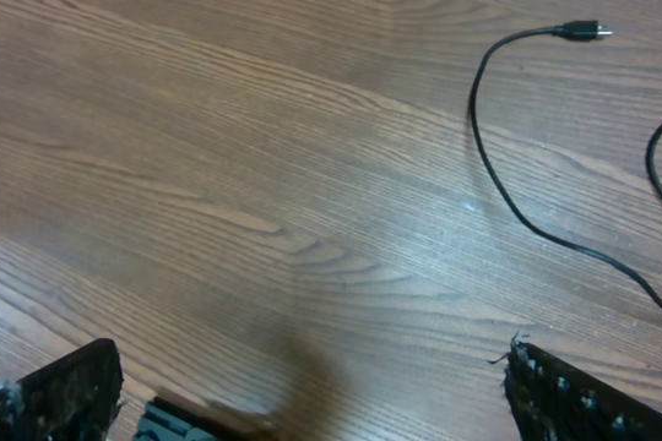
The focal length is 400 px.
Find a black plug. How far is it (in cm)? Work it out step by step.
Position in the image: (578, 31)
Endpoints: (553, 31), (611, 31)
Size in the image = 611 − 553 = 58 px
Real size ≈ 5.3 cm
Distance = focal length × real size / size in the image = 400 × 5.3 / 58 = 36.6 cm
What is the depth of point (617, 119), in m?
0.37
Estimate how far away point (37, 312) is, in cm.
43.0
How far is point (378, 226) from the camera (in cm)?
38.9
